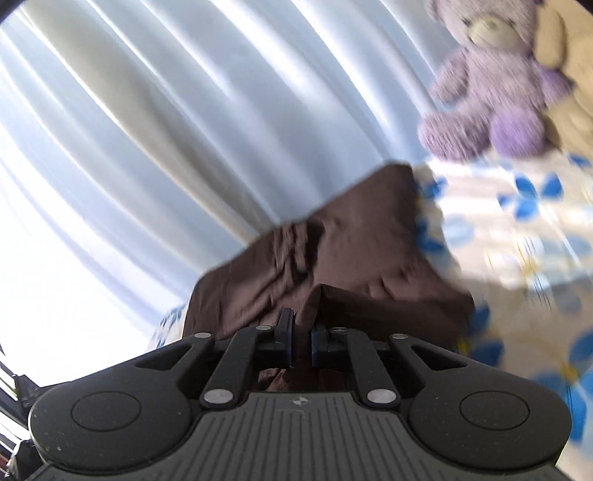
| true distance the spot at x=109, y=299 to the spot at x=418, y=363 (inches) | 47 |
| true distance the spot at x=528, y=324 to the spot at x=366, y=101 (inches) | 22 |
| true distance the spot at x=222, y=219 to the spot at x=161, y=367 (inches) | 27 |
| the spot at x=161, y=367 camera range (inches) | 3 |
